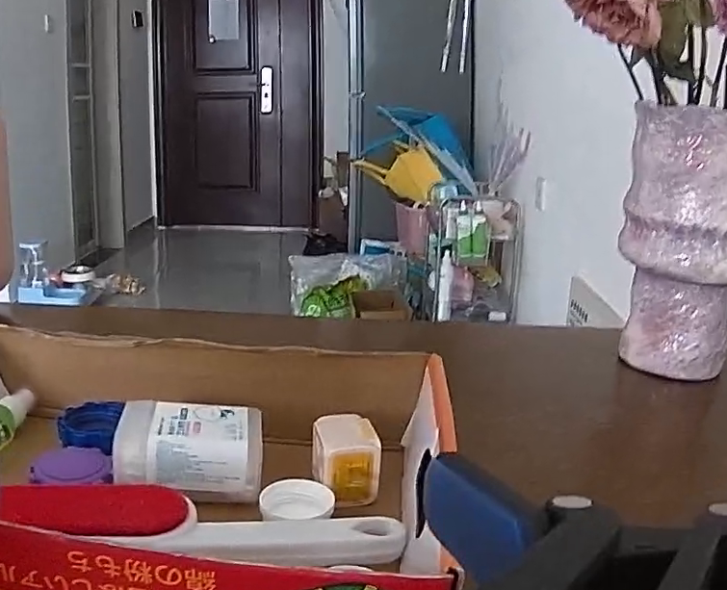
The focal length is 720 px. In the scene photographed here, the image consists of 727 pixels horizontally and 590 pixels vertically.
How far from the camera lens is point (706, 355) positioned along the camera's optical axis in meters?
0.61

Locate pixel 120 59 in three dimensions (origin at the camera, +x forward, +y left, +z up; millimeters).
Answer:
(4113, 1470, 1486)

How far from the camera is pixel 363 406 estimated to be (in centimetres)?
46.8

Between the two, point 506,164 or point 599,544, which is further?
point 506,164

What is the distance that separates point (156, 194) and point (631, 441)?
4.84 metres

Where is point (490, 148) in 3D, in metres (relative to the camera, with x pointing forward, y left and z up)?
(2.736, -0.508, 0.562)

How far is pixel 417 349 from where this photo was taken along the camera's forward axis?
0.68 metres

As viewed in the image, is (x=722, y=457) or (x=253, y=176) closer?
(x=722, y=457)

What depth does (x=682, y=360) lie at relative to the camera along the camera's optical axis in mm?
616

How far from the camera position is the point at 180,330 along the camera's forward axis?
2.268 feet

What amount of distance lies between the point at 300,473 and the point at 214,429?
72mm

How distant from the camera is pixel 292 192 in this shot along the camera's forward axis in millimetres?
5020

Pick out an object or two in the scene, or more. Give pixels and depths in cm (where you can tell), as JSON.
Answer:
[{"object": "blue ridged cap", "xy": [88, 424], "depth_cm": 44.1}, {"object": "white round lid", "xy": [297, 499], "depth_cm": 38.2}, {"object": "white labelled plastic container", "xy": [189, 448], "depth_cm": 38.1}, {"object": "red-faced white-handled brush", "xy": [136, 511], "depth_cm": 33.3}, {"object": "small yellow-and-white square jar", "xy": [348, 460], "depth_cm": 39.6}, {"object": "purple ridged cap", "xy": [68, 470]}]

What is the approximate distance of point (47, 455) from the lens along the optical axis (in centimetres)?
40.0

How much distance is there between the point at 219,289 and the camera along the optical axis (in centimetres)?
366.1

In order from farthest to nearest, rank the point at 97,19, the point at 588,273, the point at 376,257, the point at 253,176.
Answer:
the point at 253,176 > the point at 97,19 > the point at 376,257 > the point at 588,273

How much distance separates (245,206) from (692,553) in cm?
507.5

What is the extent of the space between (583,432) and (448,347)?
7.64 inches
